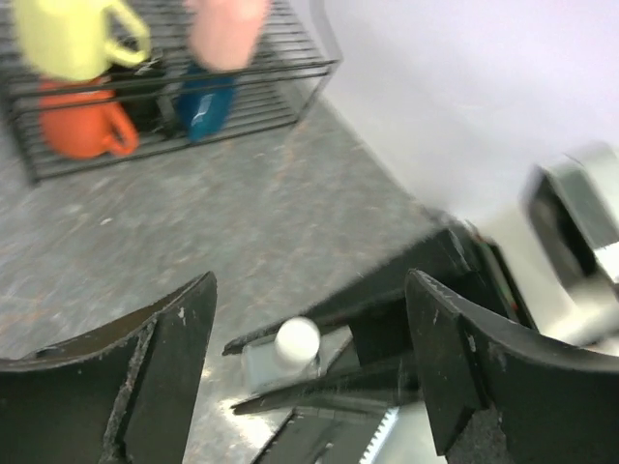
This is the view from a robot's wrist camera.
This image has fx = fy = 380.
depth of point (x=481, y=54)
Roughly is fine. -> 62cm
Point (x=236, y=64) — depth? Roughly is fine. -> 49cm
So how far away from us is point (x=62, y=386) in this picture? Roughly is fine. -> 6cm
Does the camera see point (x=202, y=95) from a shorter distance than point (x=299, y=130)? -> Yep
